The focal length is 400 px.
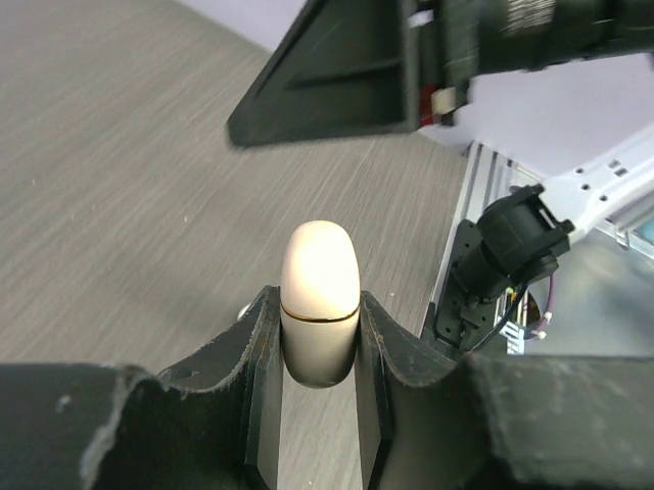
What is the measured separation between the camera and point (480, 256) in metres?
0.459

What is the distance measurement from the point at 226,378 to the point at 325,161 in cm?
51.3

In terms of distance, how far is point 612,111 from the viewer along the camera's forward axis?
594 mm

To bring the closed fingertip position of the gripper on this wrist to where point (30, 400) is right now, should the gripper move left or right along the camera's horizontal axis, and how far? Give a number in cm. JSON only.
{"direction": "left", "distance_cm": 2.1}

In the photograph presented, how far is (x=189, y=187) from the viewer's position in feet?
1.514

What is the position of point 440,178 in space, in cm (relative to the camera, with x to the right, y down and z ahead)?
(17.5, -10.7, 62.2)

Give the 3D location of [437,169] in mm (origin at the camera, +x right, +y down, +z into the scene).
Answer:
(173, -122, 631)

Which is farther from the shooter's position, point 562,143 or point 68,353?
point 562,143

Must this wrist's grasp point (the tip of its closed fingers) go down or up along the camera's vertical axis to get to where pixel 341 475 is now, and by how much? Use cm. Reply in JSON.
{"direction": "down", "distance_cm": 17.8}

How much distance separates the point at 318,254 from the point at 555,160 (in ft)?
2.320

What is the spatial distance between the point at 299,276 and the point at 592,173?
381mm

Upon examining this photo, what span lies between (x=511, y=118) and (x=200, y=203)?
51.4 centimetres

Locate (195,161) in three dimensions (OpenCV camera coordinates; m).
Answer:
(-0.161, -0.104, 0.486)

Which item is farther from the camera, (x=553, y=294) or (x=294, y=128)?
(x=553, y=294)

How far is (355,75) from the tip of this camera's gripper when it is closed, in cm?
8.4

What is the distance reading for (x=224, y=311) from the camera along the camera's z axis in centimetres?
39.2

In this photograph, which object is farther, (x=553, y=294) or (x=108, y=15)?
(x=108, y=15)

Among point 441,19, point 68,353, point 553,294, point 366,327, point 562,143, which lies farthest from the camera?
point 562,143

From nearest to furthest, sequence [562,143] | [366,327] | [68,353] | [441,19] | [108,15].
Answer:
[366,327], [441,19], [68,353], [108,15], [562,143]

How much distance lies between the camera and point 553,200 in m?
0.388

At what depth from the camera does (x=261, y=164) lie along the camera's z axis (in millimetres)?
517

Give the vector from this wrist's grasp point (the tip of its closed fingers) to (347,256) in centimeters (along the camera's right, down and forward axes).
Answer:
(0.9, -1.6, -3.4)

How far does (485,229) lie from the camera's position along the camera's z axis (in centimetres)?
42.5

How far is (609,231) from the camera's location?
2.240 feet

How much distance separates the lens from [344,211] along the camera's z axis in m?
0.517

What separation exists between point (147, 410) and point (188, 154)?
49.0cm

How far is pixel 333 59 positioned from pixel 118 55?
529 mm
